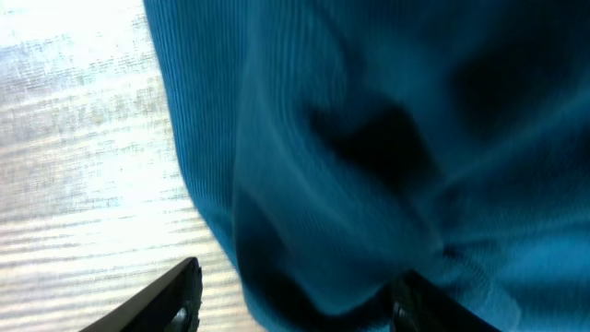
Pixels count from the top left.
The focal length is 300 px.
Q1. Could you estimate how far the point at (206,41) is from the camera? Give it in inches. Roughly is fine.
A1. 3 in

Q2. From this vantage point, how far off is the point at (348,183)? Give it in inches. Roughly is fine.
A2. 3 in

Q3. Find the distance between the point at (311,117) and the camera. Give it in inches. Roughly is fine.
A3. 3 in

Q4. Camera distance of the point at (64,300)? Give it in inches. Roughly is fine.
A4. 5 in

Q5. For this image, is the point at (86,78) less than 2.3 in away from the camera?
A5. no

Q6. Estimate how far the point at (64,300) lies from the point at (311,117) in the physical scene. Give it in inches. Roughly is fine.
A6. 6 in

